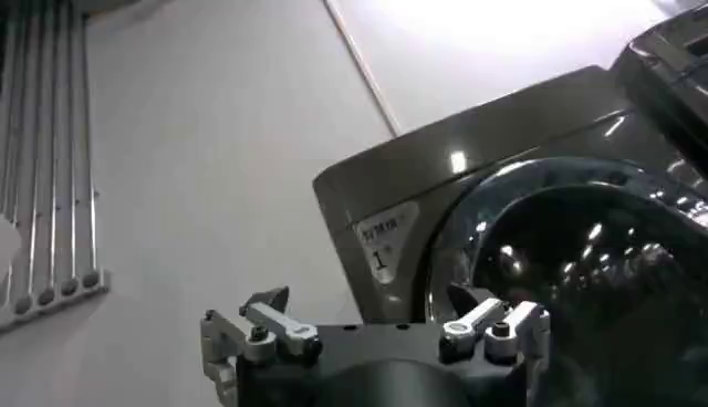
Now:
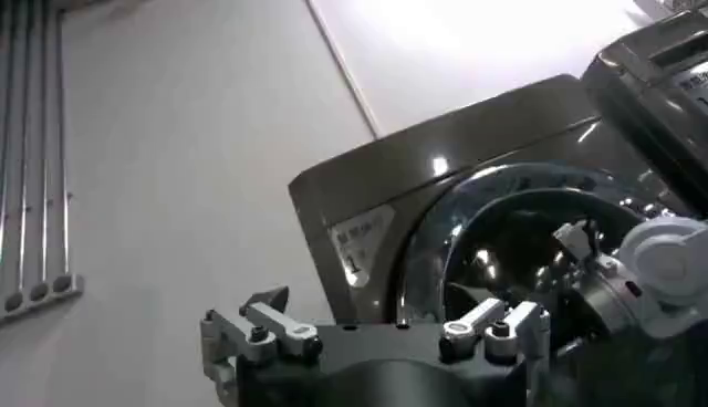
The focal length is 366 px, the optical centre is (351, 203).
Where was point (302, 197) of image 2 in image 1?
[325, 193]
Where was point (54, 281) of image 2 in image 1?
[83, 278]
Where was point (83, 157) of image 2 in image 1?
[108, 157]
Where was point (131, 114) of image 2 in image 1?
[153, 115]
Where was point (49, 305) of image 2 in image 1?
[78, 301]
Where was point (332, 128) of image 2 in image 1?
[350, 126]
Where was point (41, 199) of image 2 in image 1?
[69, 198]
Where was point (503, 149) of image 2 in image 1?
[529, 144]
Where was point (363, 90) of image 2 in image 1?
[381, 87]
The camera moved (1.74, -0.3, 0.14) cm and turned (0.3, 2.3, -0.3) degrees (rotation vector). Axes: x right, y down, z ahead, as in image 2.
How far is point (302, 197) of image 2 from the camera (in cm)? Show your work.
Match in image 1: (325, 193)
Lens distortion: small
Corrected for the turn = (325, 193) rotated by (-0.3, -2.3, 0.3) degrees = (310, 195)
Disparity in x = 310 − 302 = 8 px, too small to triangulate
Estimated depth ≈ 70.9 cm
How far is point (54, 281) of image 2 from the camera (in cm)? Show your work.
Match in image 1: (83, 278)
Lens distortion: small
Corrected for the turn = (83, 278) rotated by (-0.3, -2.3, 0.3) degrees = (59, 281)
Disparity in x = 59 − 54 = 5 px, too small to triangulate
Estimated depth ≈ 135.4 cm
